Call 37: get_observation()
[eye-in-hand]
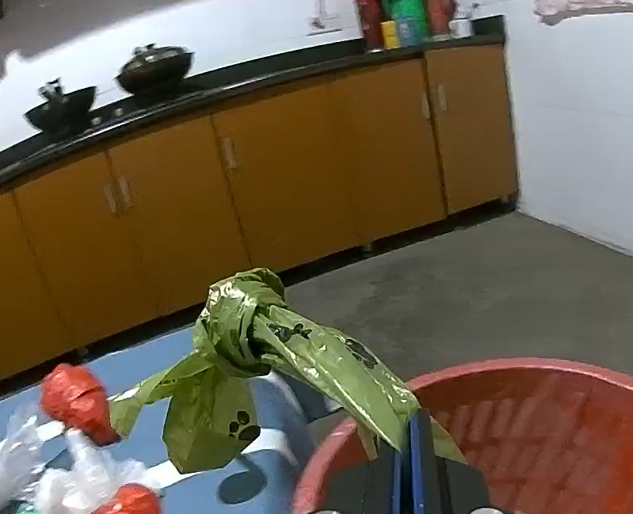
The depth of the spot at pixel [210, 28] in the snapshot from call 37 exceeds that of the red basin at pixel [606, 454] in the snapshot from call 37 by 1.65 m.
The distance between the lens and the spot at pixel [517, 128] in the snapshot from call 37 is 1.84 m.
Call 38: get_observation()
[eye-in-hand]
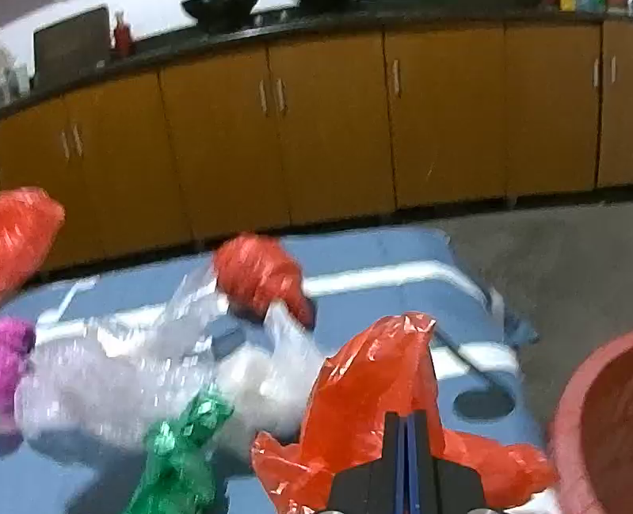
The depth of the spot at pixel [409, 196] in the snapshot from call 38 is 1.72 m.
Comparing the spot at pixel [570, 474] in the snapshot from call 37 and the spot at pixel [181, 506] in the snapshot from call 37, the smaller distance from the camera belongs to the spot at pixel [181, 506] in the snapshot from call 37.
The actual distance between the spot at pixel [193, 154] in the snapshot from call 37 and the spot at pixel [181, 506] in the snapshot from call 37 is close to 1.44 m.
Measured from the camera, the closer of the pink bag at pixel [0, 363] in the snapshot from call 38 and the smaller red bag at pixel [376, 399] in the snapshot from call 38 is the smaller red bag.
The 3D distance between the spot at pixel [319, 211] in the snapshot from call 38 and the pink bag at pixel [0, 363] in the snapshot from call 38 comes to 1.47 m.
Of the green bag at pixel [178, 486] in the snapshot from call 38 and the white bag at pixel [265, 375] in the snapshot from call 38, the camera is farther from the white bag.
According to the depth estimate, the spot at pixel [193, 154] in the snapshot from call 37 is 1.61 m from the camera.
